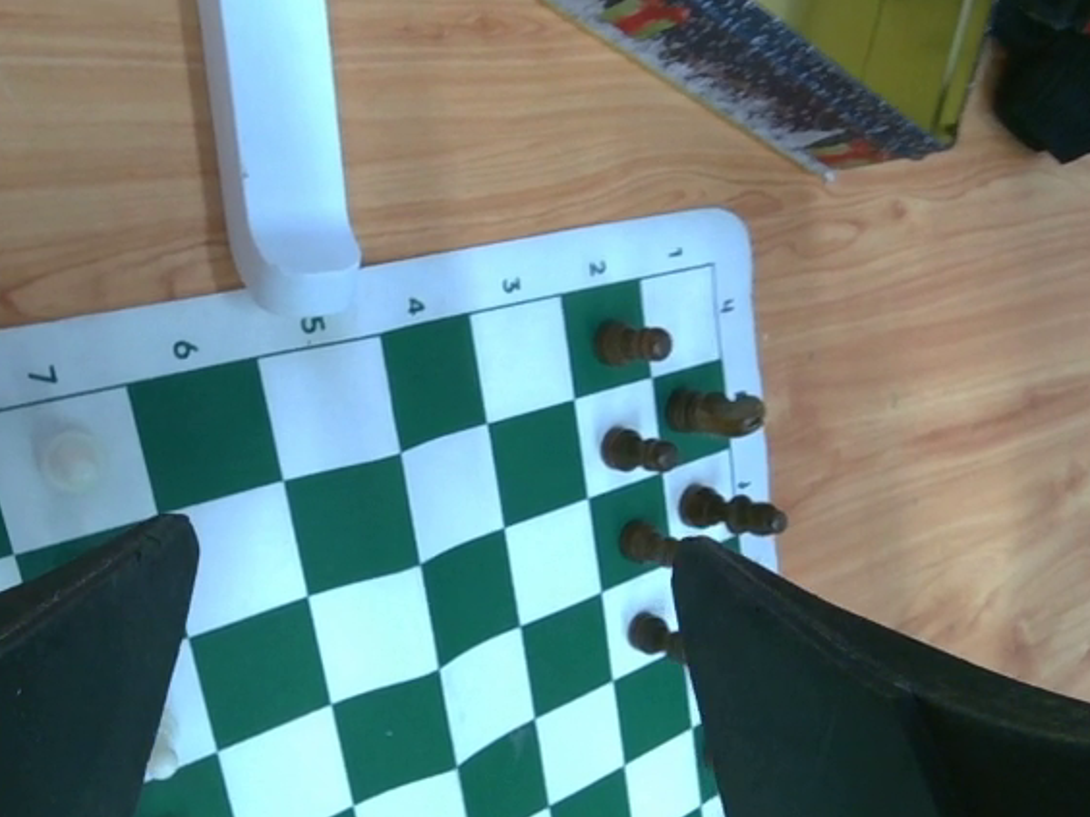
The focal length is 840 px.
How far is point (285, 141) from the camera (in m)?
0.219
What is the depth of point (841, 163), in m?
0.327
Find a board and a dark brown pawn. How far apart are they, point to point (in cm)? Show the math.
Board: at (439, 742), depth ≈ 28.3 cm
Dark brown pawn: at (627, 344), depth ≈ 28.6 cm
Difference across the image ≈ 15.0 cm
Depth difference = 28.6 - 28.3 = 0.3 cm
Straight-line distance = sqrt(difference across the image^2 + depth difference^2) = sqrt(15.0^2 + 0.3^2) = 15.0 cm
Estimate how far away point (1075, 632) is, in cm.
50.2
